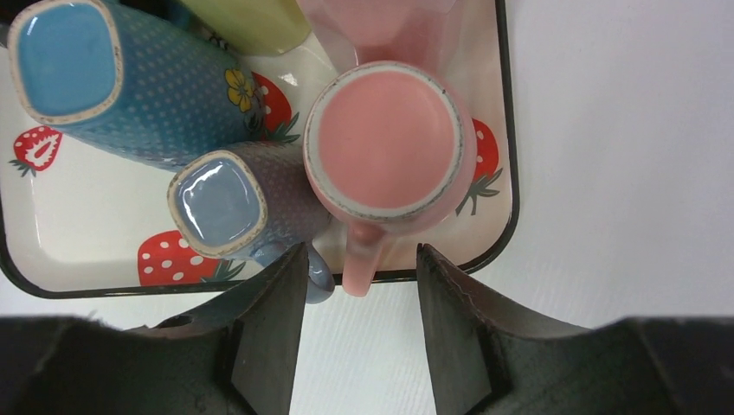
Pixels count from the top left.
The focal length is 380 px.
Query: Is the gripper situated to the left of the salmon-pink ceramic mug?
Result: Yes.
Query: Tell me the move, in the camera's own directions (left/right, up/down, forward/back), that brings the salmon-pink ceramic mug at (389, 136) to where the handle at (365, 237) is. [inches]
Result: left 0.3, down 1.4, forward 0.4
